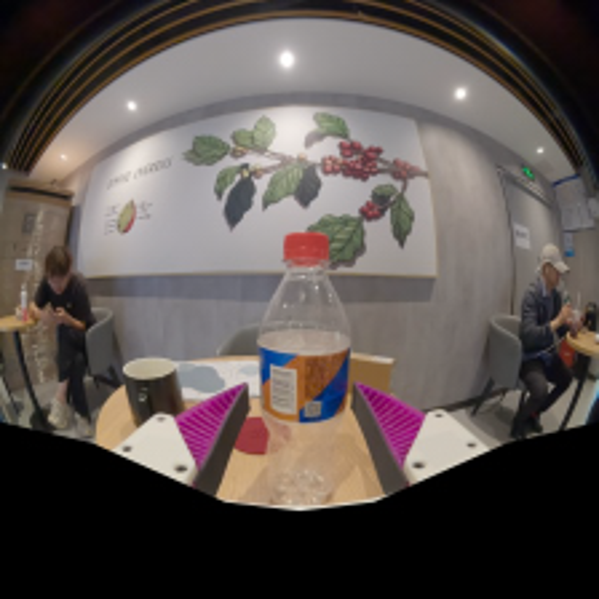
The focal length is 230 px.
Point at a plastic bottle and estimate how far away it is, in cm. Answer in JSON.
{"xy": [303, 343], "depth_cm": 12.8}
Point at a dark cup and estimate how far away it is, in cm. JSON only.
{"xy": [153, 386], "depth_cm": 24.2}
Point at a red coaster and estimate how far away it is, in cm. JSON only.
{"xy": [252, 437], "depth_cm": 28.1}
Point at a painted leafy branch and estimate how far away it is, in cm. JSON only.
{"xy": [298, 177], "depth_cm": 125.7}
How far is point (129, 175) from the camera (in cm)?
130.5
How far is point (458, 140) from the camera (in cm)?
117.8
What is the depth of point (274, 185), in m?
1.269
